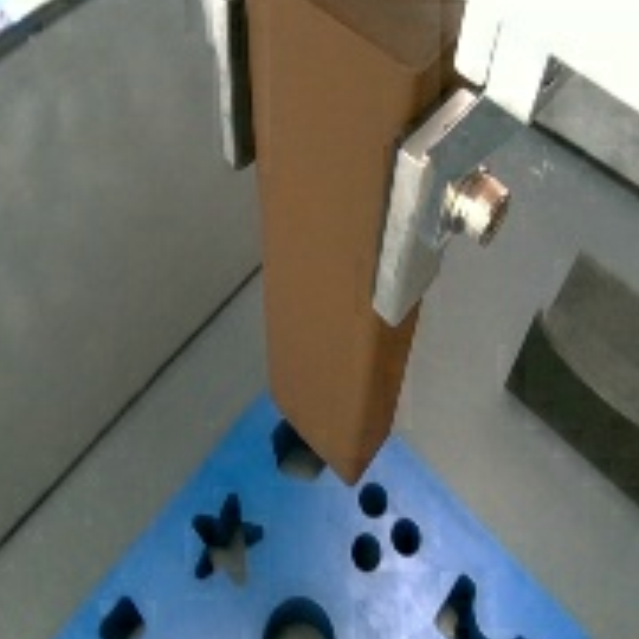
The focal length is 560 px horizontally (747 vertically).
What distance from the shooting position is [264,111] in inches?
5.68

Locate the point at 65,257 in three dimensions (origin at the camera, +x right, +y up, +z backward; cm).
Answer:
(-19.0, 3.5, -40.4)

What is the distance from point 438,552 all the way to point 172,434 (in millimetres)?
210

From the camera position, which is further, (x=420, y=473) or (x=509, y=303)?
(x=509, y=303)

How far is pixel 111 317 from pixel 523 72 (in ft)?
1.27

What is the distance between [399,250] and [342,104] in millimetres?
29

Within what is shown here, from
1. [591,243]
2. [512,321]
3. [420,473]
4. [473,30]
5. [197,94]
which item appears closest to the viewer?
[473,30]

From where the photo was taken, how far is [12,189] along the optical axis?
38.2cm

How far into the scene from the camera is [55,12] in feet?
1.40

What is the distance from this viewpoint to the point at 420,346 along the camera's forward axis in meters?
0.47

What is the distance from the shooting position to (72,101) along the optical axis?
1.322ft

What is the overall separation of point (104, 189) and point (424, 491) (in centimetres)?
28.7

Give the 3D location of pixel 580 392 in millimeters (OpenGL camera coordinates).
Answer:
(183, -38, -401)

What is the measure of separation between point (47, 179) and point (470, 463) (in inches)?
13.87

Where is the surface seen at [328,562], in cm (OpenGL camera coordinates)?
(0.5, -11.2, -34.2)

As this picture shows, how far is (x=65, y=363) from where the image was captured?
40.7 centimetres

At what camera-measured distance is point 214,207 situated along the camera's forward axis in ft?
1.54

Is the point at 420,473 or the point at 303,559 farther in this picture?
the point at 420,473

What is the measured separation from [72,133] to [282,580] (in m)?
0.28

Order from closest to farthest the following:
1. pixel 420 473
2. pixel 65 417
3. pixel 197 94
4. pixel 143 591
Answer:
pixel 143 591
pixel 420 473
pixel 65 417
pixel 197 94

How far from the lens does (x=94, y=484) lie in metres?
0.41

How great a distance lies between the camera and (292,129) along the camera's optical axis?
0.471 feet
